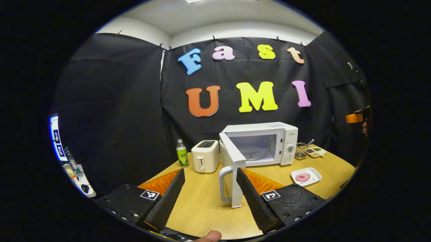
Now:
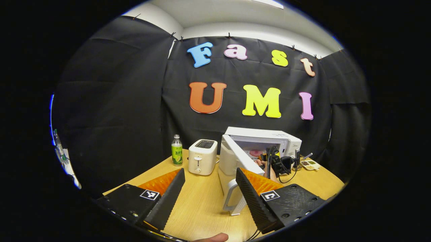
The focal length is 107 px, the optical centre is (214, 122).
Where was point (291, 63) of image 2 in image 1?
[278, 55]
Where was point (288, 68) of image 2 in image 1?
[276, 59]
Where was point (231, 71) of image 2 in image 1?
[222, 72]
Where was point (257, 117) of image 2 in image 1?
[254, 112]
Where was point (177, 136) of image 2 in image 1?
[180, 140]
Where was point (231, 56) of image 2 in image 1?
[219, 58]
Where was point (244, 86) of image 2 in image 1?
[237, 85]
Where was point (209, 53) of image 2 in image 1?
[199, 59]
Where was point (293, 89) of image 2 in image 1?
[285, 79]
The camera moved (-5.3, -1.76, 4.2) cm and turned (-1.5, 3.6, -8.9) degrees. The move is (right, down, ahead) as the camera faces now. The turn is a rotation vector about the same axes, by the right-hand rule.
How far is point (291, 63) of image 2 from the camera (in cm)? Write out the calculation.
Same point in image 1: (278, 55)
Lens distortion: too large to triangulate
Depth by eye ~ 73.3 cm
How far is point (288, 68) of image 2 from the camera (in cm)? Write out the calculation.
Same point in image 1: (276, 59)
Lens distortion: too large to triangulate
Depth by eye ~ 74.8 cm
